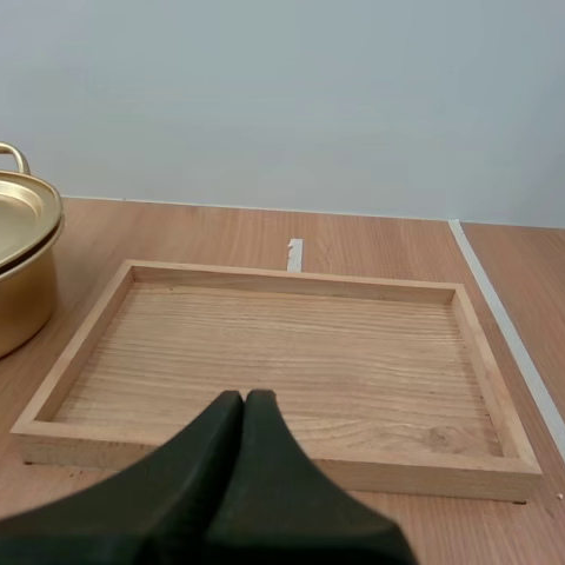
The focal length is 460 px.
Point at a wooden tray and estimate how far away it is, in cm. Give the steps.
Pixel: (380, 370)
Opposite edges: (57, 361), (509, 394)
Apparent size = sqrt((509 - 57)**2 + (394 - 361)**2) = 453 px
Actual size ~ 26.0 cm
Distance from the camera = focal length * actual size / apparent size = 460 * 26.0 / 453 = 26.4 cm
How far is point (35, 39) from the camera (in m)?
0.40
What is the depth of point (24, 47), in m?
0.40
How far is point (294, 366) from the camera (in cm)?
29.0
